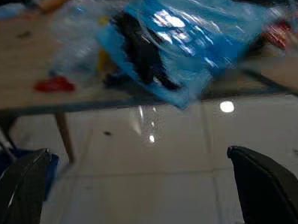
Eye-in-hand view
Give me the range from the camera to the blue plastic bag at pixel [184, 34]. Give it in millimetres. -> 370 mm
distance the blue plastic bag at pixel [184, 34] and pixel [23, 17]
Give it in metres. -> 0.599 m
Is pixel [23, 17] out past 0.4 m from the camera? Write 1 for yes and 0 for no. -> 1
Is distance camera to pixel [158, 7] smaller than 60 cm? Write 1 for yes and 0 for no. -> 1
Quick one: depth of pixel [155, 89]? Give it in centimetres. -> 33.9 cm
